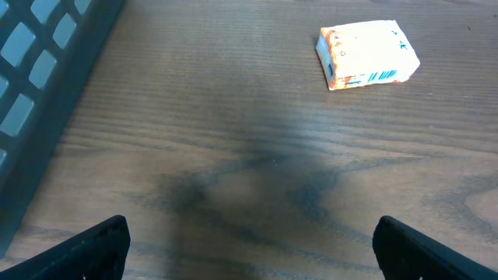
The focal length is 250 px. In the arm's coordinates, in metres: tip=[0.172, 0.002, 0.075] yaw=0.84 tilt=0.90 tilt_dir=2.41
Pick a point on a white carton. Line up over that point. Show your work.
White carton: at (366, 50)
Where the gripper would land: (248, 243)
Error right in the image ≈ 0.097 m
Error up in the image ≈ 0.147 m
Image right, in the arm's axes = (cos(yaw), sin(yaw)) = (cos(0.84), sin(0.84)) = (0.667, 0.745)
Image up, in the arm's axes = (-sin(yaw), cos(yaw)) = (-0.745, 0.667)
Move = error right · image right + error up · image up = 0.097 · (0.667, 0.745) + 0.147 · (-0.745, 0.667) = (-0.045, 0.170) m
New position = tip + move = (0.172, 0.002) + (-0.045, 0.170) = (0.127, 0.172) m
Length of the move = √((-0.045)² + 0.170²) = 0.176 m
Lined up before the move (within 0.02 m)? 0.176 ≥ 0.02, so no
